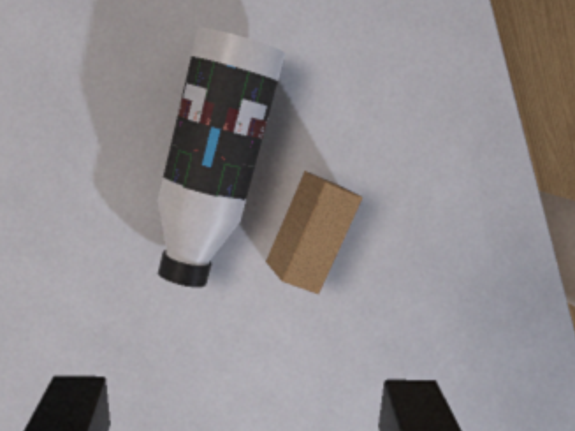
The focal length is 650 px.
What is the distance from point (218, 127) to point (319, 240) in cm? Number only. 9
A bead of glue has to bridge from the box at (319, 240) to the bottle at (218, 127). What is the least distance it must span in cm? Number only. 3
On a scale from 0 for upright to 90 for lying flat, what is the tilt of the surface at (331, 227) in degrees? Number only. 90
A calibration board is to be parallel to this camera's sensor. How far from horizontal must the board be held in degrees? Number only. 20
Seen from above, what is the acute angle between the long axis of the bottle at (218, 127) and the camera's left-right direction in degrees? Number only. 74
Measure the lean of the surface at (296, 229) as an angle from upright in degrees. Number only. 1
